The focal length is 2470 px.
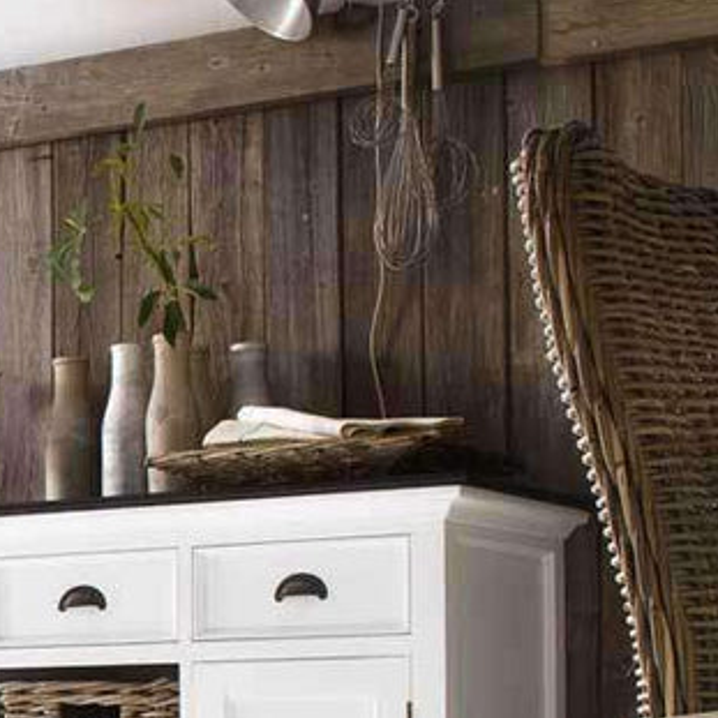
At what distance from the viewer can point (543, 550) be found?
3.91 m

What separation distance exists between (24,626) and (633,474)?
226cm

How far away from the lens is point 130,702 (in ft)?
12.5

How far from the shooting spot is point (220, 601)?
3.75 meters

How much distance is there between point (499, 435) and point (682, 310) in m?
2.05

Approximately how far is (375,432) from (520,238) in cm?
50

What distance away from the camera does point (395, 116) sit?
4168 mm

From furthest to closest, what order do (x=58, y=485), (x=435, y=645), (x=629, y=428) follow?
1. (x=58, y=485)
2. (x=435, y=645)
3. (x=629, y=428)

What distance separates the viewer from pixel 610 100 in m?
4.02

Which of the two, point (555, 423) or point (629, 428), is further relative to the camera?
point (555, 423)

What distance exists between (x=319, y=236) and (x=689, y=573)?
2.45 metres

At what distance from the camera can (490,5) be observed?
409 centimetres

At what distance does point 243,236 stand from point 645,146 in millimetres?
750

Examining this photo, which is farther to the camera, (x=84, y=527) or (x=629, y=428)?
(x=84, y=527)

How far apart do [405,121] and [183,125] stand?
0.47 m

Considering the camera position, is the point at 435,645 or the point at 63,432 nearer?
the point at 435,645

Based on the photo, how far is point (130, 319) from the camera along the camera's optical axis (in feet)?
14.5

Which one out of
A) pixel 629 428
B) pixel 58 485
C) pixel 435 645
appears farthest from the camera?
pixel 58 485

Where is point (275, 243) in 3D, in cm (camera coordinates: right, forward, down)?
(-14, 429, -20)

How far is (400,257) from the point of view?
4.16 meters

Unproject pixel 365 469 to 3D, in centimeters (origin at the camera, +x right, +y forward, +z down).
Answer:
(1, 375, 17)

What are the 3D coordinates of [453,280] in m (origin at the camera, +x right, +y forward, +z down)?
(0.16, 4.11, -0.13)

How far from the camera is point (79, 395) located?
4315 mm
